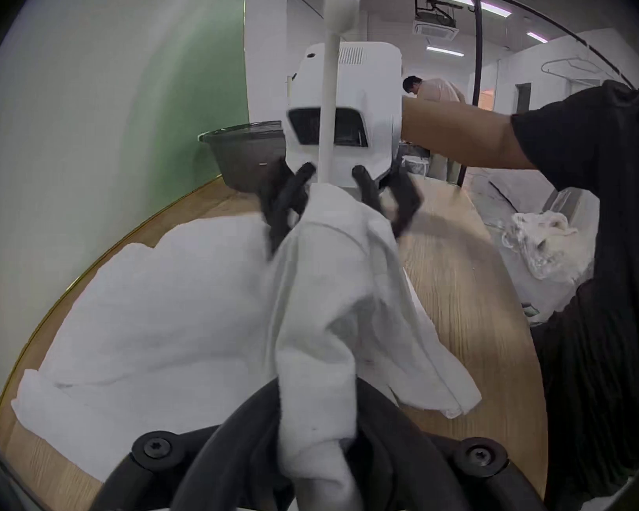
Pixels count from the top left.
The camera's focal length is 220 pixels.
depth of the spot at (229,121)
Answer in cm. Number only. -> 62.4
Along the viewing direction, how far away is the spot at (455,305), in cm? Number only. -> 24.0
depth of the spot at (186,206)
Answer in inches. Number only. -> 18.8
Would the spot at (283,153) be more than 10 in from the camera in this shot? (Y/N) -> Y
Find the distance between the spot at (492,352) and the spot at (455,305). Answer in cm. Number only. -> 7.6
